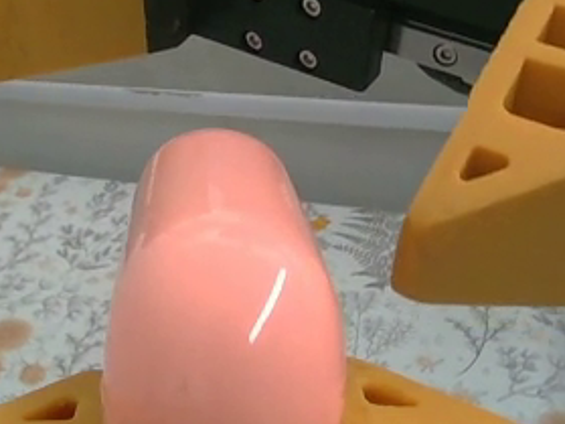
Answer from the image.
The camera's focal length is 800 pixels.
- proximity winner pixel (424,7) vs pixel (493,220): pixel (493,220)
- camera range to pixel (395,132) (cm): 86.3
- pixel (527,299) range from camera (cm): 11.6
